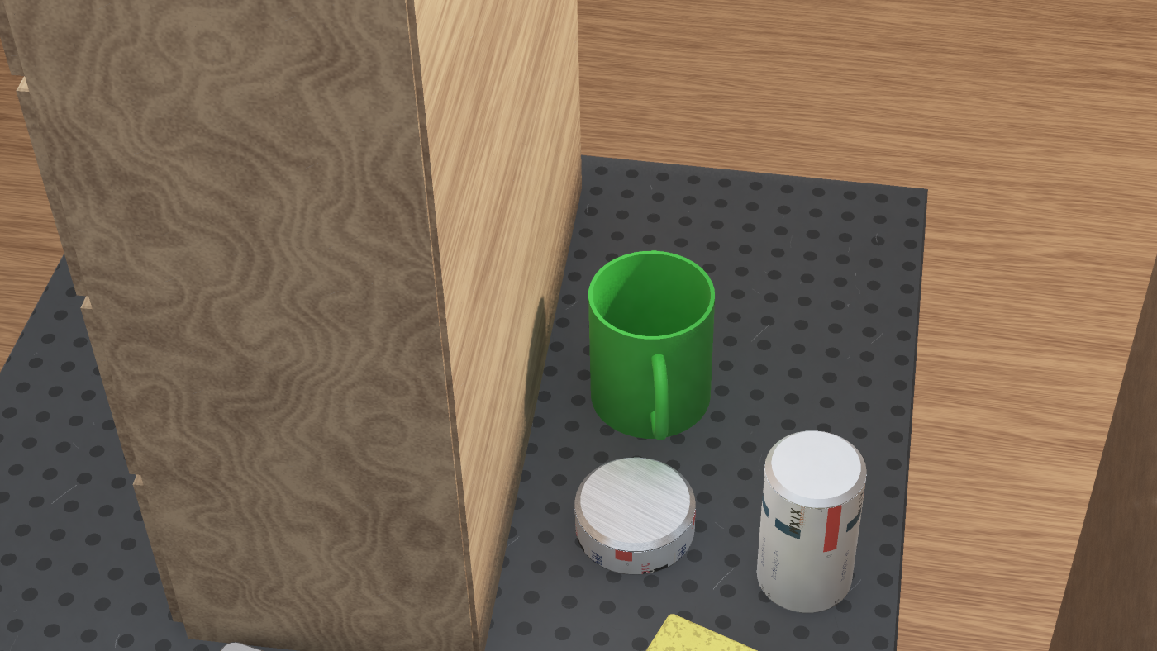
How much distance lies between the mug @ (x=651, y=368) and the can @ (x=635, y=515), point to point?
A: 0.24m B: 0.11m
B

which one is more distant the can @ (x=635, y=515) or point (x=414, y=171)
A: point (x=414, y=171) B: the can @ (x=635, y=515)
B

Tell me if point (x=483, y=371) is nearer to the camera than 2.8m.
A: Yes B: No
A

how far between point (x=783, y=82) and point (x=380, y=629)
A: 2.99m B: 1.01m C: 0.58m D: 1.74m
D

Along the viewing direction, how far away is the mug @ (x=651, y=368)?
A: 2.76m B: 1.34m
B

